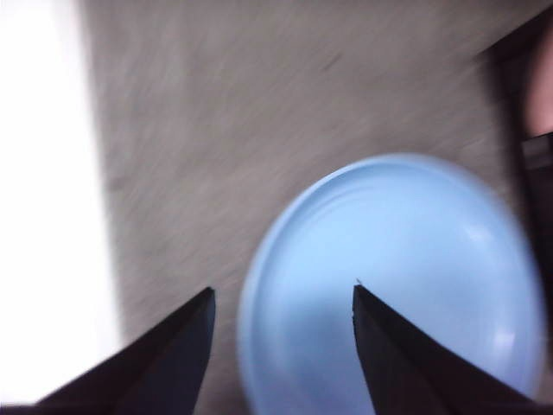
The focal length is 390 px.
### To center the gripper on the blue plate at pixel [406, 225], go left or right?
Right

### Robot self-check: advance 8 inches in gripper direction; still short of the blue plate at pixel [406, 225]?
No

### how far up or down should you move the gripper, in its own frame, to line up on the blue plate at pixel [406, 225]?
Down 1.2 inches

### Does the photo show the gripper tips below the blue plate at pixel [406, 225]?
Yes

